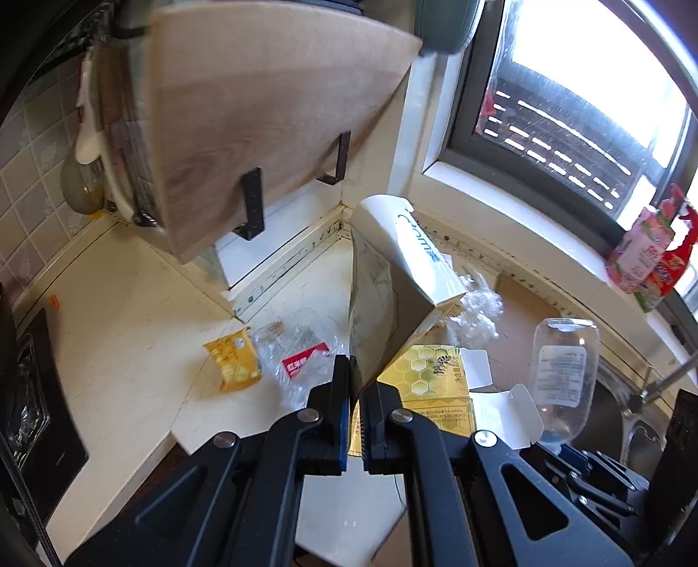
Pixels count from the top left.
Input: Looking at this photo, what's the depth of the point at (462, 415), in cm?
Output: 14.8 centimeters
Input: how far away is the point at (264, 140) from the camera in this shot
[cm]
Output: 18.6 centimeters
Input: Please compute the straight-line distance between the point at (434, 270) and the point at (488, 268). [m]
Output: 0.476 meters
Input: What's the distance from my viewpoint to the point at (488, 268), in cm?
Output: 48.1 centimeters
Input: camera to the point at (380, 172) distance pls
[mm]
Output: 397 millimeters
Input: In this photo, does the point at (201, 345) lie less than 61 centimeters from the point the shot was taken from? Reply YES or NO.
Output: YES
